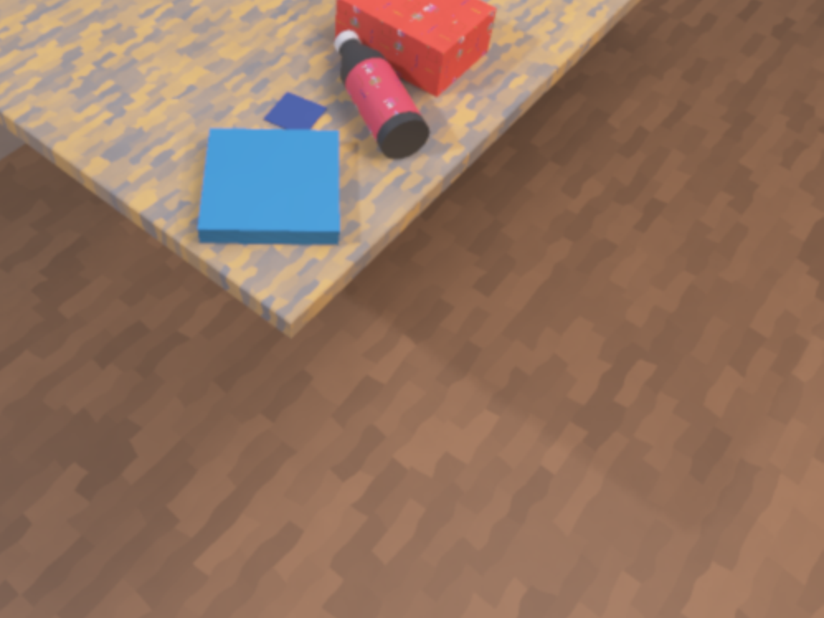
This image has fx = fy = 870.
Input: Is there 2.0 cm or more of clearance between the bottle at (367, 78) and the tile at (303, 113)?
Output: yes
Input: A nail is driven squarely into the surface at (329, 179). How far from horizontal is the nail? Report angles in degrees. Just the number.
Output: 89
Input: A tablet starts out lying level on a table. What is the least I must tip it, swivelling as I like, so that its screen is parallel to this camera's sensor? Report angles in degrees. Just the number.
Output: 35
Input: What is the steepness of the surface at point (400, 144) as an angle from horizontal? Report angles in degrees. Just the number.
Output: 90
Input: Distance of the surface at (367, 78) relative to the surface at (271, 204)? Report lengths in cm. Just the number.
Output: 19.6
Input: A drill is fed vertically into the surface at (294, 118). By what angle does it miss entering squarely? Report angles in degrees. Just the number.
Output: 0
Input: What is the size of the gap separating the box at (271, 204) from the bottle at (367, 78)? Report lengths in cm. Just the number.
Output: 3.3
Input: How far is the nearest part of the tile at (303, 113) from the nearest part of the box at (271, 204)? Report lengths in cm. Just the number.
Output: 1.2
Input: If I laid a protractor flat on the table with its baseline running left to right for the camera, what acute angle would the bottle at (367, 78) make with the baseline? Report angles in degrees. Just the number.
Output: 66
